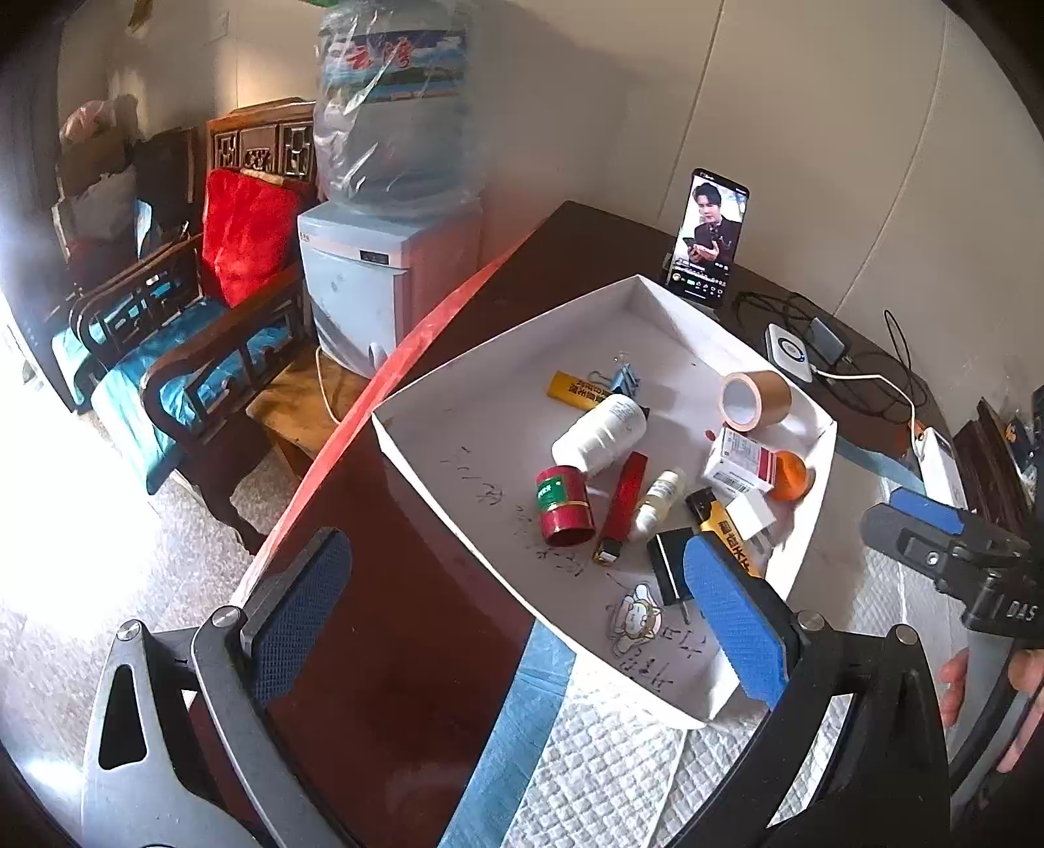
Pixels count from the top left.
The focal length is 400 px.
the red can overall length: 5 cm.
